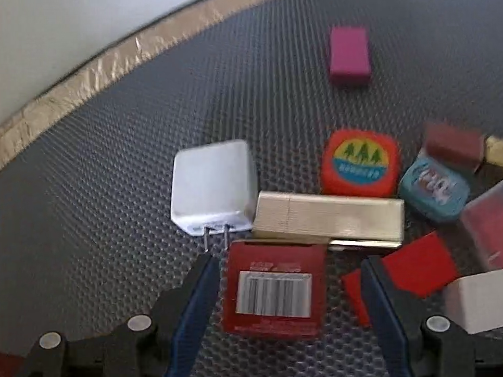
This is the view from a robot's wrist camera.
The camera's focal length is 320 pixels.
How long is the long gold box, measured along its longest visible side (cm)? It comes to about 8.2 centimetres.
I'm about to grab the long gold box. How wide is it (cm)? 2.7 centimetres wide.
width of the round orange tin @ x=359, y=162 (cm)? About 4.8 centimetres.
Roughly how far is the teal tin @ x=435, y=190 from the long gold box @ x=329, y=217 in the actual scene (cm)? Around 6.5 centimetres.
